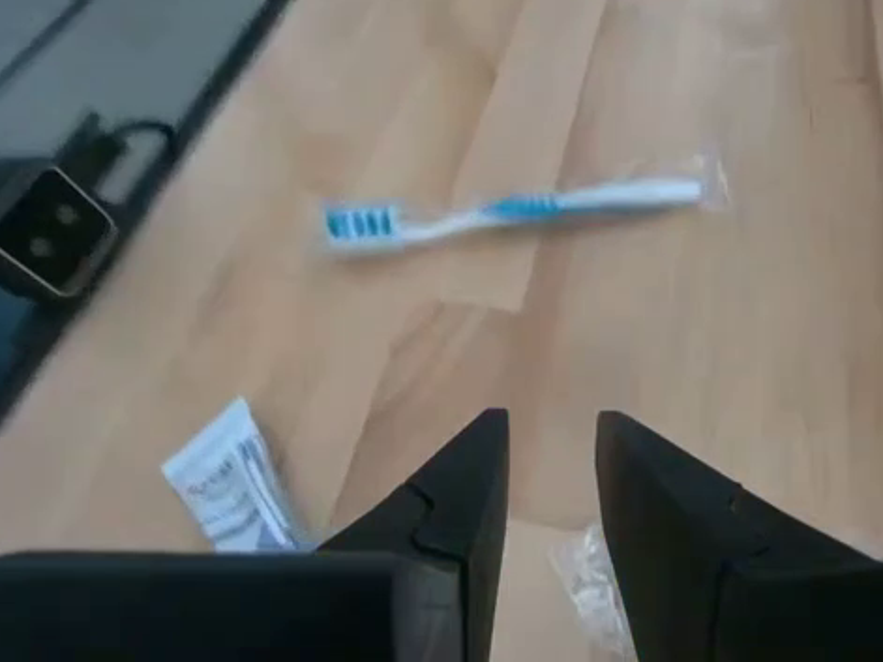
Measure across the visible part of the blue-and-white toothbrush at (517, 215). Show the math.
Real size ≈ 15.6 cm
Opposite edges: (327, 231), (699, 200)
Apparent size = sqrt((699 - 327)^2 + (231 - 200)^2) = 373 px
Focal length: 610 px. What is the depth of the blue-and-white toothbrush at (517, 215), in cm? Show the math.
Distance = focal length * real size / apparent size = 610 * 15.6 / 373 = 25.5 cm
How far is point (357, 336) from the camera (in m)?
0.24
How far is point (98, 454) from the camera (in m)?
0.23
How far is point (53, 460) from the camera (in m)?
0.23
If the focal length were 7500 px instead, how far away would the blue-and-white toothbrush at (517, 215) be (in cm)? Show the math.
Distance = focal length * real size / apparent size = 7500 * 15.6 / 373 = 313.7 cm
